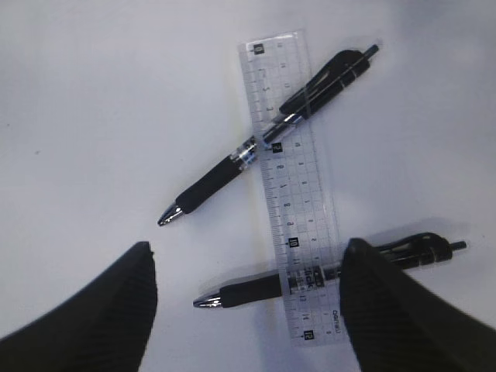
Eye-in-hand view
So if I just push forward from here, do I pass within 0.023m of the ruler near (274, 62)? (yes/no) no
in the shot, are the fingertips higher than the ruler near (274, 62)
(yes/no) no
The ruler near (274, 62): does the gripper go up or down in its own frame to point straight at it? up
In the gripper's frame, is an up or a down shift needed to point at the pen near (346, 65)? up
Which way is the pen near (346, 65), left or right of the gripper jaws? right
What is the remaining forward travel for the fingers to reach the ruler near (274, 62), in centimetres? 10.9cm
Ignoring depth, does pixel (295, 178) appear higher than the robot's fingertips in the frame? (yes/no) yes
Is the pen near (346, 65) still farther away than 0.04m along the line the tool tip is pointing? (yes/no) yes
